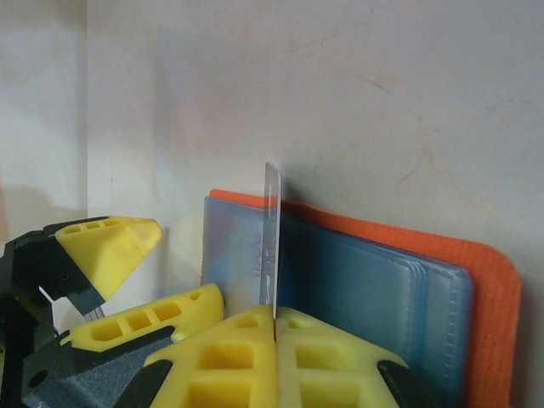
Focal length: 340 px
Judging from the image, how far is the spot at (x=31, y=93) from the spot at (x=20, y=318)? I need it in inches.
20.7 in.

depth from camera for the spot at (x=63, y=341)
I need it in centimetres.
12.2 cm.

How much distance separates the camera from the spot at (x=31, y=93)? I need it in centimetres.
54.3 cm.

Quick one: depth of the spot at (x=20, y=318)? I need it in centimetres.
16.0 cm.

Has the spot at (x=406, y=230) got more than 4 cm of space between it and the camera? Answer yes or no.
Yes.

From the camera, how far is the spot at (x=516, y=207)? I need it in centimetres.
6.9 cm.

